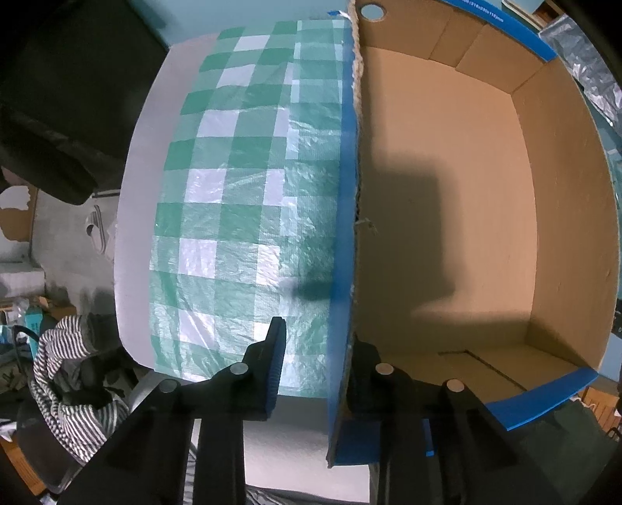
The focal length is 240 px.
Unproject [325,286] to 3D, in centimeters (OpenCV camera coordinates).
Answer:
(1.2, 1.8, 17.3)

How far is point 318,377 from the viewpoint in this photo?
0.174 m

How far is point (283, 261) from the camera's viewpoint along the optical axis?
173mm

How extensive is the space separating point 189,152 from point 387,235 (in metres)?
0.180

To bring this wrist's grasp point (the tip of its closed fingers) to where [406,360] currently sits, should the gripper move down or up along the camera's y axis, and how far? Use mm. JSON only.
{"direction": "down", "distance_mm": 39}

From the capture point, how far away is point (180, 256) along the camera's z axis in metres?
0.176

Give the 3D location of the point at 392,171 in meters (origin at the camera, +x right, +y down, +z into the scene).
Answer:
(0.064, -0.069, 0.167)

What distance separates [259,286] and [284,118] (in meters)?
0.138

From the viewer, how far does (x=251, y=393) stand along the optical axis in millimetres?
68

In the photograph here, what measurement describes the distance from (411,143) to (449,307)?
0.138 metres

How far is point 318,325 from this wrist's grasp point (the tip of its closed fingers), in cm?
4.5

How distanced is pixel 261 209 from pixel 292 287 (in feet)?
0.203

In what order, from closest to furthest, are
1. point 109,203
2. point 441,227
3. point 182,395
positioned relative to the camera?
point 182,395 < point 441,227 < point 109,203

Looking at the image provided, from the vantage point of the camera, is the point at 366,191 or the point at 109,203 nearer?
the point at 366,191

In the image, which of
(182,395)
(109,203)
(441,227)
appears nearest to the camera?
(182,395)

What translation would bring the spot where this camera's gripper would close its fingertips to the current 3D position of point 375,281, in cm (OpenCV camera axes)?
(4.8, -2.0, 3.8)

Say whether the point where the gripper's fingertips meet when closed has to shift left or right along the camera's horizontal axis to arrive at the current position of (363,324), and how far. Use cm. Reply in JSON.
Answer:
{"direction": "right", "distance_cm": 4.0}

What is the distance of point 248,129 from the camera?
0.173m

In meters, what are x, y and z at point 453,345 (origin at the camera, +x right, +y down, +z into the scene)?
(0.123, 0.071, 0.167)

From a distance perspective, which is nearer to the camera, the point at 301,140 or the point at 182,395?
the point at 182,395

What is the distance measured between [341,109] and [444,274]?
0.159 metres

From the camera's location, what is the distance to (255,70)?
171mm

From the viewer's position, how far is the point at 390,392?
6.7 cm

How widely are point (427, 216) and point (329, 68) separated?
0.533 feet

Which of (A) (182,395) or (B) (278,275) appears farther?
(B) (278,275)

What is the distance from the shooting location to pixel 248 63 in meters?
0.171

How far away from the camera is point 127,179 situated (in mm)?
176
